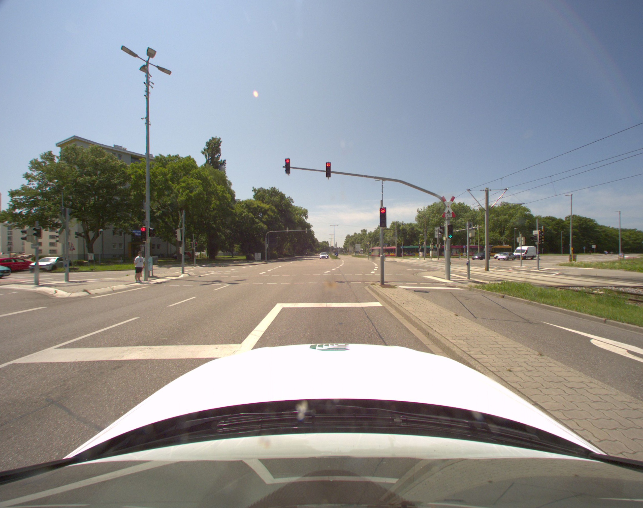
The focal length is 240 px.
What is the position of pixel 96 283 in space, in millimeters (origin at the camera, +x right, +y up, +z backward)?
(-12810, -1685, -13408)

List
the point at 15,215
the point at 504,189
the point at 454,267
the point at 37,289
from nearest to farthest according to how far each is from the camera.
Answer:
the point at 37,289 < the point at 504,189 < the point at 454,267 < the point at 15,215

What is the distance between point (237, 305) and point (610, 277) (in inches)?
838

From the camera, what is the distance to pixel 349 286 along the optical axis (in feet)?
34.9

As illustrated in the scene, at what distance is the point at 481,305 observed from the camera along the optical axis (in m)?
6.85

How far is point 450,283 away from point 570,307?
5.82 m

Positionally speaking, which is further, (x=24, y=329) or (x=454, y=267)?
(x=454, y=267)

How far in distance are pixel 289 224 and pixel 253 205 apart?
396 inches

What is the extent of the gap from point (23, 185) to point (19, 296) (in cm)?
3929

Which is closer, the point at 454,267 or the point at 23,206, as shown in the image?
the point at 454,267

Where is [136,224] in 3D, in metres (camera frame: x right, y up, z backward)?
(-35.43, 5.23, -44.89)

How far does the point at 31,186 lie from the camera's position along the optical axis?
33.4 metres

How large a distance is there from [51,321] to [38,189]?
4424 cm

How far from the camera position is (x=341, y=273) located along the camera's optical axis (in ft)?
55.8

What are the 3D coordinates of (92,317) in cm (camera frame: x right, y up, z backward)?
(-595, -162, -612)

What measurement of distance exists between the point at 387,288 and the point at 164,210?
4074 centimetres

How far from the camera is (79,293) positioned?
9536mm

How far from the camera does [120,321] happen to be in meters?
5.66

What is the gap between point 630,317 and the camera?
17.5 ft

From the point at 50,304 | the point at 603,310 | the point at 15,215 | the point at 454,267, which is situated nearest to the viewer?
the point at 603,310

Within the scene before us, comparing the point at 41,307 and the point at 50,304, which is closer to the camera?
the point at 41,307

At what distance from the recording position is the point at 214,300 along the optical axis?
807cm

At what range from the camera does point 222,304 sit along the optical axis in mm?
7190
